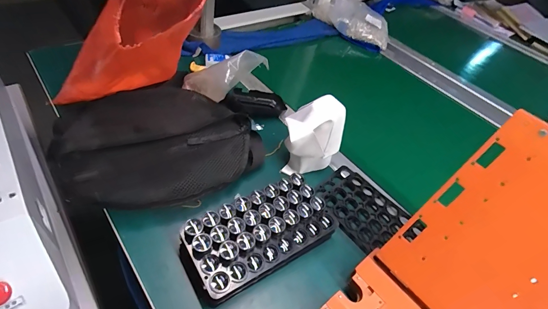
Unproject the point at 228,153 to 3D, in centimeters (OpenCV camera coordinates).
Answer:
(-7.4, -0.2, 49.0)

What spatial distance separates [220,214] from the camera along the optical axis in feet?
1.300

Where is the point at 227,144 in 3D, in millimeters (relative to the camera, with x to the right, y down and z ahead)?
(-76, -17, 496)

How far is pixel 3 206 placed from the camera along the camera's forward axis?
415 mm

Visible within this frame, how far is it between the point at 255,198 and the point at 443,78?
2.189ft

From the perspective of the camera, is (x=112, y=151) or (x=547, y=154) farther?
(x=112, y=151)

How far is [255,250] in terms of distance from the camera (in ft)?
1.251

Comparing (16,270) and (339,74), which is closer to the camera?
(16,270)

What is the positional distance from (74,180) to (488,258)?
531 millimetres

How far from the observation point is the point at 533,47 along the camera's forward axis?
1092 millimetres

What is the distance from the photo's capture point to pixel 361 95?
106.6 centimetres

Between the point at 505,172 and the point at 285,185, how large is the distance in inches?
10.07

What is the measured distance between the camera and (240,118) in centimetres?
52.9

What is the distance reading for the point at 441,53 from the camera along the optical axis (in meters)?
2.183

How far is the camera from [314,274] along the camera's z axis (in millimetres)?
419

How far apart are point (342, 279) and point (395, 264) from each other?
0.246 feet

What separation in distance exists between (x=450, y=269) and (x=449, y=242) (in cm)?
3.2

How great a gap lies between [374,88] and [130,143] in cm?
80.4

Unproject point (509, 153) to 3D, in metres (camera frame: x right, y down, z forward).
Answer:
(0.257, -0.002, 0.347)

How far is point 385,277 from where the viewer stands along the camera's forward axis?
0.398 metres

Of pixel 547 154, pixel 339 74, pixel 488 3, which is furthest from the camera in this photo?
pixel 488 3

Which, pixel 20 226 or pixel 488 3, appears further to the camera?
pixel 488 3

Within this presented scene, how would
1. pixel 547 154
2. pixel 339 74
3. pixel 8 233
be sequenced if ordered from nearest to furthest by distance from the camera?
1. pixel 547 154
2. pixel 8 233
3. pixel 339 74
